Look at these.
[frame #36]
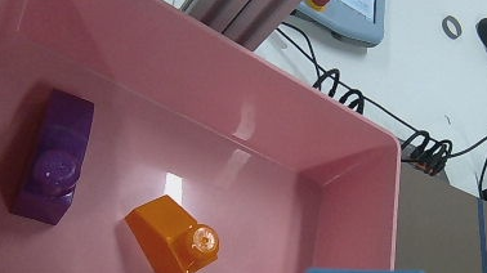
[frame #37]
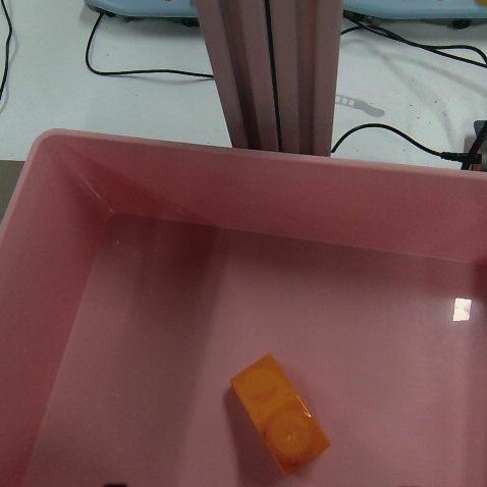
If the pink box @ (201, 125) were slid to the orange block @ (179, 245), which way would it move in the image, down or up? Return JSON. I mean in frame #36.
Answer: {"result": "down"}
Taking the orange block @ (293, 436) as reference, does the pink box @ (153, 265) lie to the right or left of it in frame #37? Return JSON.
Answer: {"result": "left"}
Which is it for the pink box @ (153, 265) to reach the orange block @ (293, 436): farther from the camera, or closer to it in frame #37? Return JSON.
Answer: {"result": "closer"}
